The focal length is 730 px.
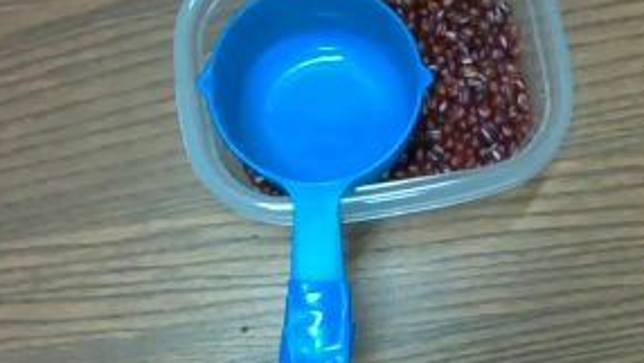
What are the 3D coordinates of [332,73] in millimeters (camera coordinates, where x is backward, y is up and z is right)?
(-343, 49, 6)

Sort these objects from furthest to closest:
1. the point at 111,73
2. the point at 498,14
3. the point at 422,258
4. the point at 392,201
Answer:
the point at 111,73
the point at 422,258
the point at 498,14
the point at 392,201

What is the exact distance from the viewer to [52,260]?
37.3cm

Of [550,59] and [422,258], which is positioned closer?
[550,59]

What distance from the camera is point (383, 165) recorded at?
29.0cm

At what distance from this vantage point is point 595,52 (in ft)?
1.208

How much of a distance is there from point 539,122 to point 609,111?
6.9cm

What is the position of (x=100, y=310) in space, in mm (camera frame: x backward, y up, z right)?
(-366, -63, -107)

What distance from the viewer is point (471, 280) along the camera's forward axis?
0.352 meters

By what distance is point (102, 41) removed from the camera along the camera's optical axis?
0.393 meters

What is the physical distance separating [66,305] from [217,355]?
0.256 ft

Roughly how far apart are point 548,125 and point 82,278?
234 millimetres

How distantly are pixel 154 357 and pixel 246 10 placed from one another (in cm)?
17.0

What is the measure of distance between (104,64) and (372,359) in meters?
0.202

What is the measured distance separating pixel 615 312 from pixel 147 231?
0.234m

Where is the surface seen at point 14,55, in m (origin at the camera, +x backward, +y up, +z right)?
(-0.396, 0.063, -0.155)

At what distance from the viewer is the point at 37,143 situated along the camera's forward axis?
0.386 m

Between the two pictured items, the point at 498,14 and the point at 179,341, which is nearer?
the point at 498,14

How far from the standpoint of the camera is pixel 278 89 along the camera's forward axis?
34.3 cm

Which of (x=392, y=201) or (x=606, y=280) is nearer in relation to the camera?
(x=392, y=201)

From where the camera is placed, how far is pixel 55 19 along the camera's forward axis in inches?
15.67

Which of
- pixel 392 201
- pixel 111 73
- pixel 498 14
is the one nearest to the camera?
pixel 392 201

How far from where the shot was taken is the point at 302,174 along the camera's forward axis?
12.33 inches
